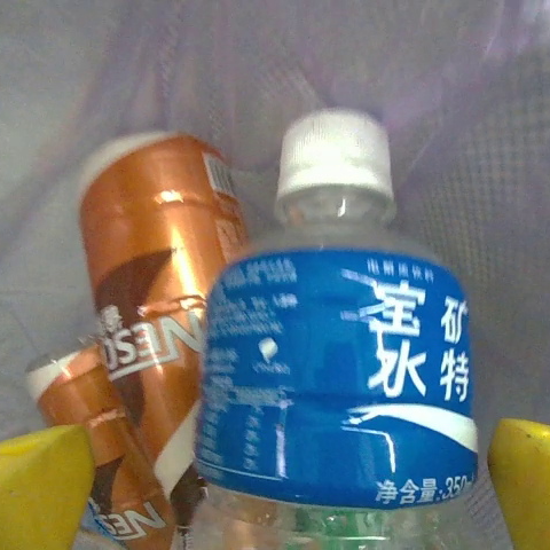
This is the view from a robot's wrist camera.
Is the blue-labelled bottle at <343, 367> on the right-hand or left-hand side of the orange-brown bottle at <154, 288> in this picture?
Right.

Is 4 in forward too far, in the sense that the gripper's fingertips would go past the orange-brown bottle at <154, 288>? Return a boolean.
True

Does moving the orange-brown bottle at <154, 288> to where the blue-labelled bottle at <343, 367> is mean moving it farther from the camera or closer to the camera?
Closer.

